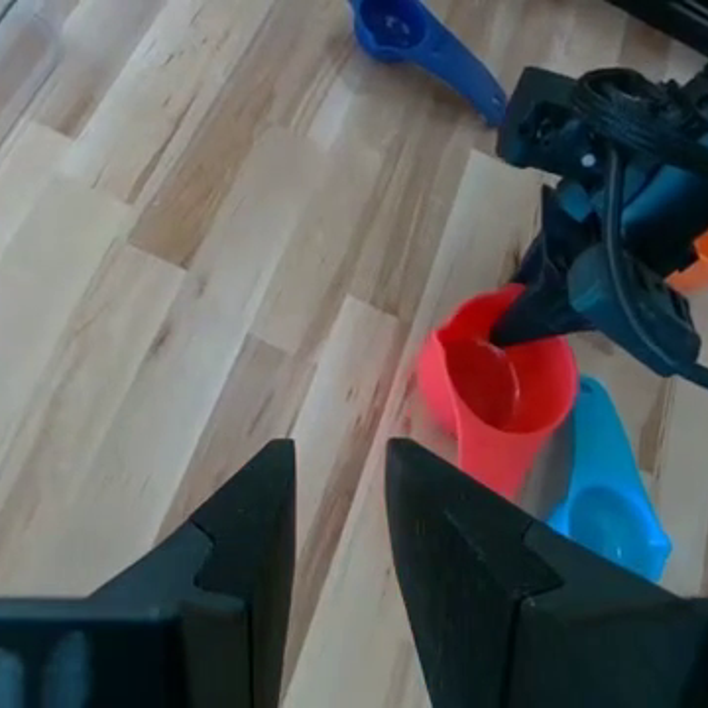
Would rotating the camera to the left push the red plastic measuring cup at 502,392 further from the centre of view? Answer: yes
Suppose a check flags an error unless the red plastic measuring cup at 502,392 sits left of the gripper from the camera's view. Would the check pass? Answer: no
